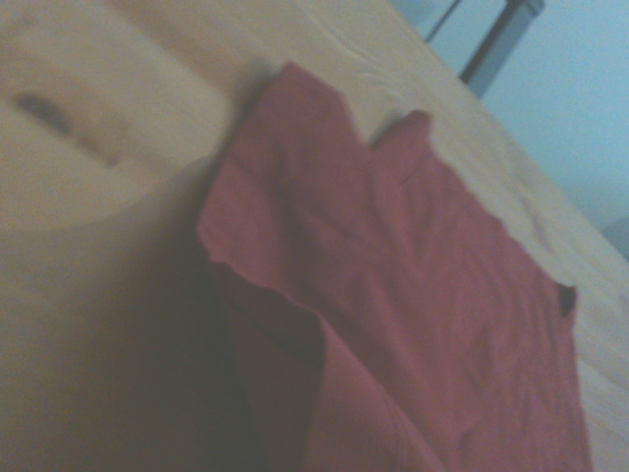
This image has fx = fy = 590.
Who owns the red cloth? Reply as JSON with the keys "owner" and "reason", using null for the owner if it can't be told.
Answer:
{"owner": null, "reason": "The photo doesn't show who the red cloth belongs to."}
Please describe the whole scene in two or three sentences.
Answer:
A piece of red fabric, which looks like a garment, lies on a light wooden surface with visible grain and a dark knot-like mark. Behind the edge of the wood is a pale blue background with a dark, narrow object near the top. The picture is tilted and rather blurry.
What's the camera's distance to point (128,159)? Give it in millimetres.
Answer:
319 millimetres.
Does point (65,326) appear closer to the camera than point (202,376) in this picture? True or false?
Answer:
True.
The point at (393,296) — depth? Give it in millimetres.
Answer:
421 millimetres.
